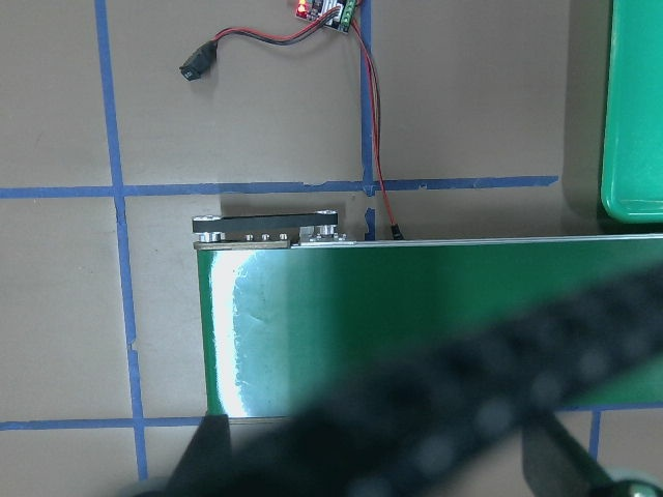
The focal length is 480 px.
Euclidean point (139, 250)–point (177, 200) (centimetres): 6.3
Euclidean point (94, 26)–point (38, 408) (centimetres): 38.2
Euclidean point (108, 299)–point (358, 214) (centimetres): 26.3
